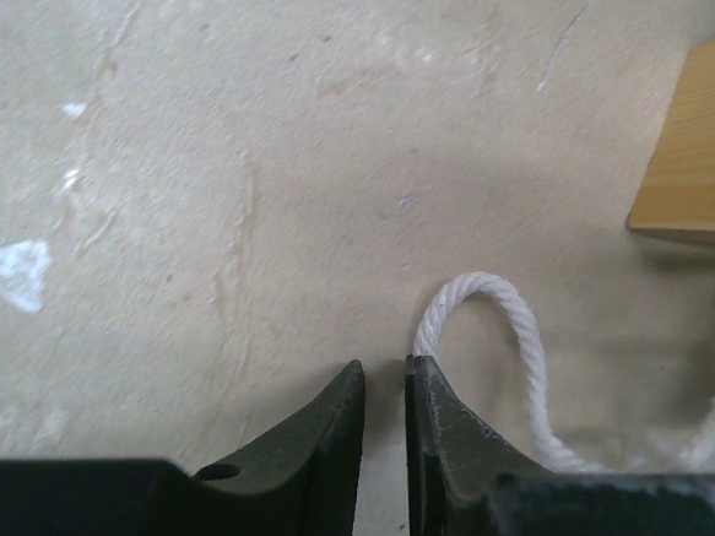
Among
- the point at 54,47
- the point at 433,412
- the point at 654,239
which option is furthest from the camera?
the point at 654,239

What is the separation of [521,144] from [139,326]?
117 millimetres

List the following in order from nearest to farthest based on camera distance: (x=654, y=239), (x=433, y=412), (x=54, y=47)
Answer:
(x=433, y=412)
(x=54, y=47)
(x=654, y=239)

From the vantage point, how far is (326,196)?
0.146m

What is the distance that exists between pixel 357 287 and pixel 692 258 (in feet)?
0.376

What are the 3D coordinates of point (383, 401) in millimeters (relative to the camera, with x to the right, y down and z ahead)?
(8, 39, 154)

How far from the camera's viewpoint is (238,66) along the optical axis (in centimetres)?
13.9

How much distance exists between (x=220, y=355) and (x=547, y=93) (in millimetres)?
120

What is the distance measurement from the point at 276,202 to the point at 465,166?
5.4 centimetres

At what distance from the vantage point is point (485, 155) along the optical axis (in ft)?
0.497

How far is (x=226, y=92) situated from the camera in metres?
0.139

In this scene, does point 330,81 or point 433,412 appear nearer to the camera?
point 433,412

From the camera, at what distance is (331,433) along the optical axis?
90 millimetres

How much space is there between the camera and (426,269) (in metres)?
0.152

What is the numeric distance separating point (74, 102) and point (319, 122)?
58 mm

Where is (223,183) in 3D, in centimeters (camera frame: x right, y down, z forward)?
(-3.4, -2.2, 14.2)

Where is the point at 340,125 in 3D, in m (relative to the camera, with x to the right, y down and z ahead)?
(-0.004, -0.038, 0.145)

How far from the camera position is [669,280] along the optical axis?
16.6 centimetres

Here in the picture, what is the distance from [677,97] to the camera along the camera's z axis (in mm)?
155

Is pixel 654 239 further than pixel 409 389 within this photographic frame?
Yes

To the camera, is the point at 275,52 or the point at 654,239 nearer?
the point at 275,52

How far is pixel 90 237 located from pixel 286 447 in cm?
8.4

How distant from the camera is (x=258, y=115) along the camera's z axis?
0.463 ft
